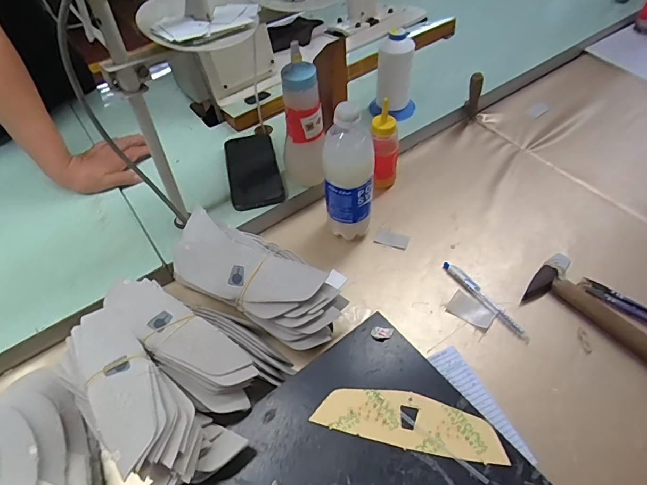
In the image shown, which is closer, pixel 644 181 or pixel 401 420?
pixel 401 420

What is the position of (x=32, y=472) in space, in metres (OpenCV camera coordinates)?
(-0.262, 0.207, 0.375)

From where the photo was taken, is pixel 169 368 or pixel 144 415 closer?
pixel 144 415

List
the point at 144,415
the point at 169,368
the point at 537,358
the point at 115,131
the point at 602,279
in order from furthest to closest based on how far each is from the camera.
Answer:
the point at 115,131
the point at 602,279
the point at 537,358
the point at 169,368
the point at 144,415

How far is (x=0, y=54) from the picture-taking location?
0.56 metres

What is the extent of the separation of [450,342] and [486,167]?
0.33 meters

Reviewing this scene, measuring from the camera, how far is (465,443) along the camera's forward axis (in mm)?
413

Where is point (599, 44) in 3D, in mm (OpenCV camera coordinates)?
(581, -416, 886)

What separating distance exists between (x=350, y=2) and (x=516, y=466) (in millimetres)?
881

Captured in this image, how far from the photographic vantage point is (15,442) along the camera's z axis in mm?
384

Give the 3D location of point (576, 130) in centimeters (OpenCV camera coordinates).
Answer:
(44.2, -19.5, 73.5)

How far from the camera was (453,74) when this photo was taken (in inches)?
40.35

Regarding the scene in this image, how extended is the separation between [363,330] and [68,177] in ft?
1.66

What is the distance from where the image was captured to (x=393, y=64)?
0.68 meters

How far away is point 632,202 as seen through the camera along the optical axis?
2.061ft

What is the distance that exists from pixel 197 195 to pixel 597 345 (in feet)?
1.91

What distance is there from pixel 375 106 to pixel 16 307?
0.62 metres

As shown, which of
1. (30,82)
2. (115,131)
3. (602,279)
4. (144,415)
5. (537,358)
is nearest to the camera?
(144,415)

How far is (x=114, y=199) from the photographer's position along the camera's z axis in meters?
0.64

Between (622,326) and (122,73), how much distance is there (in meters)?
0.62

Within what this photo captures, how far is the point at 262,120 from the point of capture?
74.9cm

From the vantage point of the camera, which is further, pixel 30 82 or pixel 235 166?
pixel 235 166

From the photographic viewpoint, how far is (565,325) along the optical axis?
506 mm
